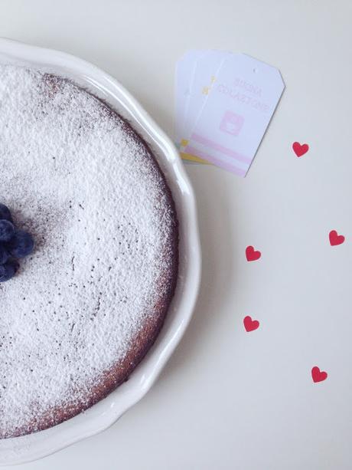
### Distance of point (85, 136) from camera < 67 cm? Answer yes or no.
yes

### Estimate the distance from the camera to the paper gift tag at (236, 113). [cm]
The camera sees the paper gift tag at (236, 113) at a depth of 54.2 cm.

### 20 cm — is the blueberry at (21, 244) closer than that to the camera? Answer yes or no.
no

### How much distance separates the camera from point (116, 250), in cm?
Along the camera's viewing axis, point (116, 250) is 50.3 cm out.

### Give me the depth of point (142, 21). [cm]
The camera is separated from point (142, 21) by 54.5 cm.

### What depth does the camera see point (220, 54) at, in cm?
In this image, the depth of point (220, 54) is roughly 54.3 cm.

